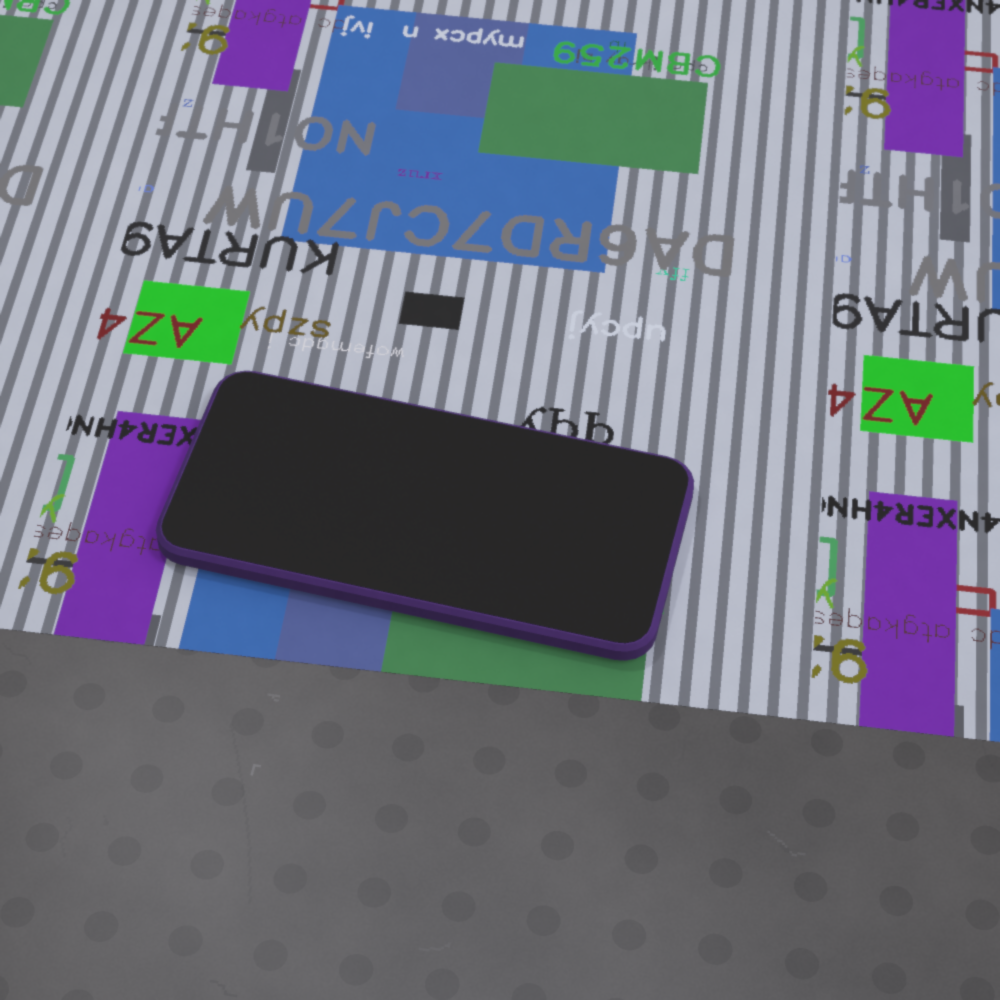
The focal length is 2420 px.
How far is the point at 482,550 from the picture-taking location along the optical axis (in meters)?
0.749

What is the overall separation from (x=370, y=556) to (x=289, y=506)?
3.2cm

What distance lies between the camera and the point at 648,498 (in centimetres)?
76.2

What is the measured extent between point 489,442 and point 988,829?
0.199 metres

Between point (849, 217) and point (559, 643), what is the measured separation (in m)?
0.211

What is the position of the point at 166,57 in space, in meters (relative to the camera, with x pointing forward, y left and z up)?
(0.893, 0.123, 0.163)

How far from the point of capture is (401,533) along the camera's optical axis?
75.2 cm

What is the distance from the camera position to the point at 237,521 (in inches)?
29.70

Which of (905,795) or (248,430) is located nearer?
(905,795)

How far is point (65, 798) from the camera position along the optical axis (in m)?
0.704

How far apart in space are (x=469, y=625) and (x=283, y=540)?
6.4 cm

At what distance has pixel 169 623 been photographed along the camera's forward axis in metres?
0.741

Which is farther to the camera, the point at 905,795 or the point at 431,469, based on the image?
the point at 431,469

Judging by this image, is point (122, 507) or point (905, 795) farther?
point (122, 507)

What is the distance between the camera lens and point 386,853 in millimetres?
694

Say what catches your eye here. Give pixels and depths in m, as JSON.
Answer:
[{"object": "phone", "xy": [430, 514], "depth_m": 0.757}]

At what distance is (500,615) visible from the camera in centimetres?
73.4

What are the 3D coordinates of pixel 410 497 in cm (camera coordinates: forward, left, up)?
(76.1, 2.8, 0.1)
